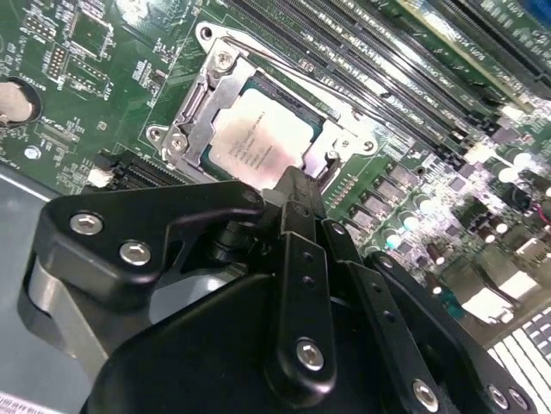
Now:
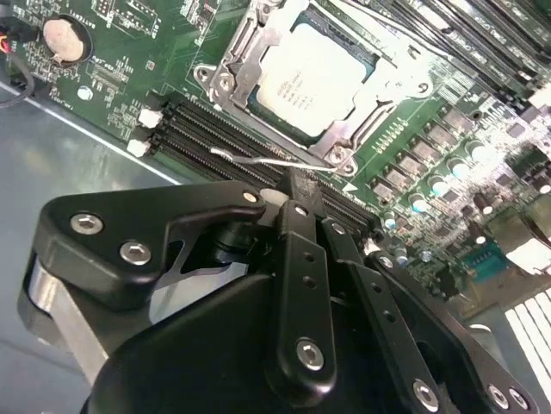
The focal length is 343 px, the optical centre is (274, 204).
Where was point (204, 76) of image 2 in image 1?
[157, 136]
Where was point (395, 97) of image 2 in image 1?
[343, 154]
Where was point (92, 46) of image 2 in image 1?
[42, 107]
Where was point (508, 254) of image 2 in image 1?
[464, 304]
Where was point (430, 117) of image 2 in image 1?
[378, 173]
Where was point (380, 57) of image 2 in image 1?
[326, 119]
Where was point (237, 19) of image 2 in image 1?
[188, 83]
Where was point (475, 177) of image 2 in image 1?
[426, 228]
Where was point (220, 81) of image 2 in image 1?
[172, 141]
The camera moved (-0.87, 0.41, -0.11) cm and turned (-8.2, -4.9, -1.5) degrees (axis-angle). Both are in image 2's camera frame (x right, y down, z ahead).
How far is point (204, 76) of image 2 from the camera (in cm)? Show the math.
In image 1: (157, 136)
Lens distortion: small
With the camera's turn undone = (157, 136) rotated by (8.2, 4.9, 1.5) degrees = (187, 83)
Parallax in x = 187 − 204 = -17 px
Pixels from centre = 187 − 274 = -87 px
Depth = (focal length × move right − pixels from centre × move ahead) / parallax = (343 × (-0.87) − (-87) × (-0.11)) / (-17) = (-298.41 − 9.57) / (-17) = -307.98 / (-17) = 18.1 cm
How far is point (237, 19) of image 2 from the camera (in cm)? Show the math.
In image 1: (188, 83)
Lens distortion: small
With the camera's turn undone = (188, 83) rotated by (8.2, 4.9, 1.5) degrees = (218, 25)
Parallax in x = 218 − 237 = -19 px
Pixels from centre = 218 − 274 = -56 px
Depth = (focal length × move right − pixels from centre × move ahead) / parallax = (343 × (-0.87) − (-56) × (-0.11)) / (-19) = (-298.41 − 6.16) / (-19) = -304.57 / (-19) = 16.0 cm
